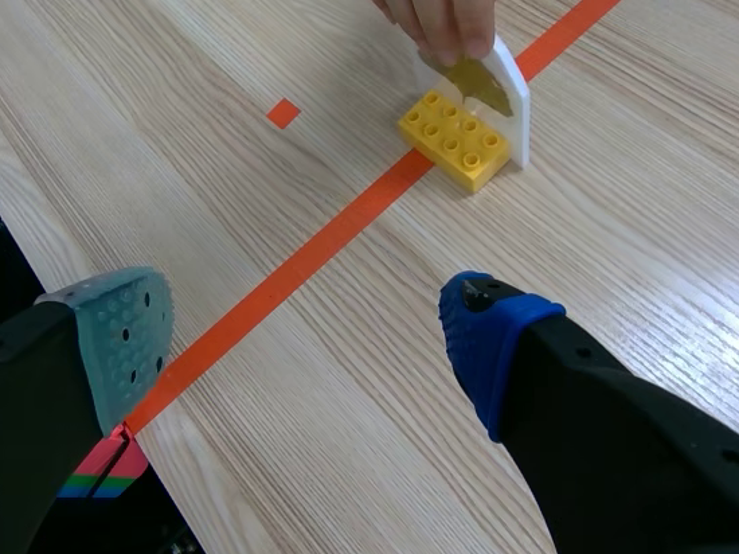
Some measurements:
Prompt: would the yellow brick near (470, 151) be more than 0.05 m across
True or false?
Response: false

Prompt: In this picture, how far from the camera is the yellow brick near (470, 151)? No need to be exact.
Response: 12 in

